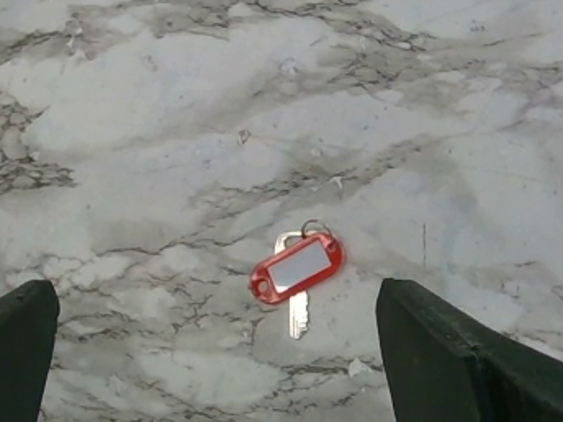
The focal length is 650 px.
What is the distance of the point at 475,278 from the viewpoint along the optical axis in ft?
0.970

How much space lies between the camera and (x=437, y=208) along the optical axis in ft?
1.014

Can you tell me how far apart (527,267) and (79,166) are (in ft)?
0.804

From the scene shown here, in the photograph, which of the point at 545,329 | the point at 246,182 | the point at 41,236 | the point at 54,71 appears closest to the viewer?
the point at 545,329

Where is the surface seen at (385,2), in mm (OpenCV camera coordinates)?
(55, -112, 348)

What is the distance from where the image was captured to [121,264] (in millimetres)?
344

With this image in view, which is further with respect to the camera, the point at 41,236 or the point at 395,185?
the point at 41,236

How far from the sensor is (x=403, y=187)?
316mm

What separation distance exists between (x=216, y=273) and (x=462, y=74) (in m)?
0.158

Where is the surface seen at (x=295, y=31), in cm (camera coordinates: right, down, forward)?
(0.7, -9.9, 35.7)

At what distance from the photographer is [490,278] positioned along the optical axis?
0.294 meters

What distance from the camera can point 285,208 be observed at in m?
0.329

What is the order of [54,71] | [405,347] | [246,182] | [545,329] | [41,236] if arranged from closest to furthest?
[405,347] → [545,329] → [246,182] → [41,236] → [54,71]

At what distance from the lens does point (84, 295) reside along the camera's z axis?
1.130 ft

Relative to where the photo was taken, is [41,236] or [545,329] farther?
[41,236]

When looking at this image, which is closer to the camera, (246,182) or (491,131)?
(491,131)

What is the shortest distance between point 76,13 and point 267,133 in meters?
0.161

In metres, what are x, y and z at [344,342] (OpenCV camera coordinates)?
(0.029, 0.061, 0.302)

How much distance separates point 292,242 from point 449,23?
13.8 centimetres

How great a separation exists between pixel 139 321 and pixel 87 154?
106 mm

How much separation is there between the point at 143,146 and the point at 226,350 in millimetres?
126

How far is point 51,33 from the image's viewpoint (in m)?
0.404

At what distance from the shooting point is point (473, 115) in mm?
317
